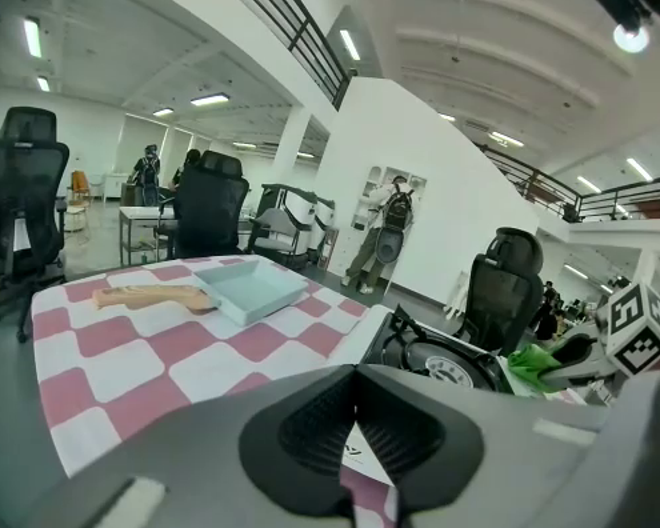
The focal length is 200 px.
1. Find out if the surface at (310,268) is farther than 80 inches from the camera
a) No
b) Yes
b
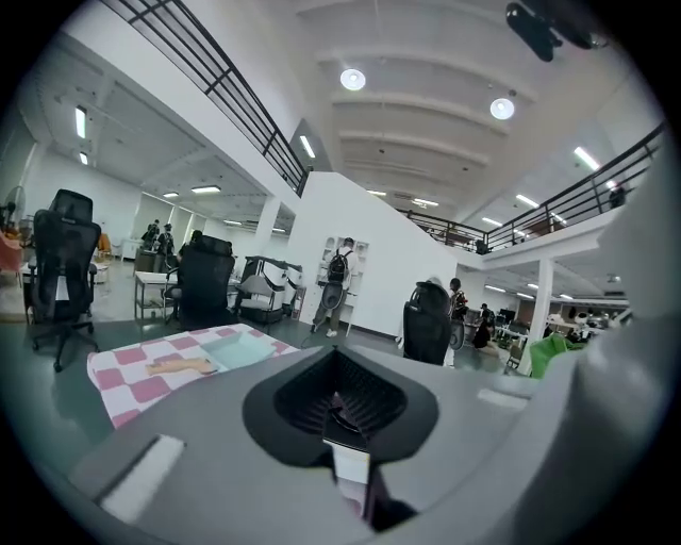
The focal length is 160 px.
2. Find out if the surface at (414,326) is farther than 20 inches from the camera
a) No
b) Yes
b
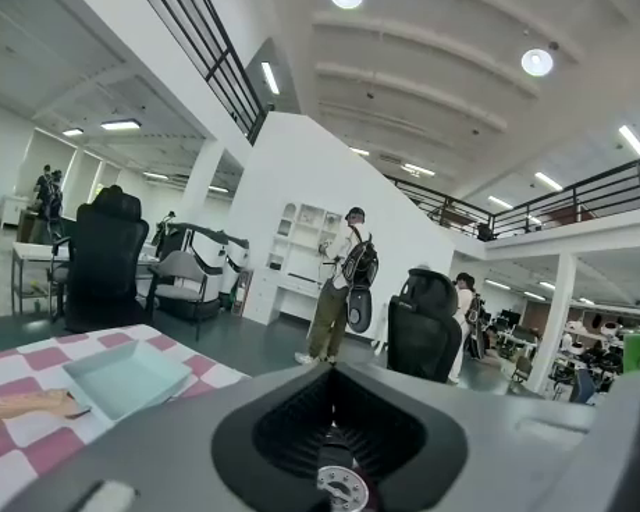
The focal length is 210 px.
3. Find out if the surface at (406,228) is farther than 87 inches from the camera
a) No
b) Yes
b
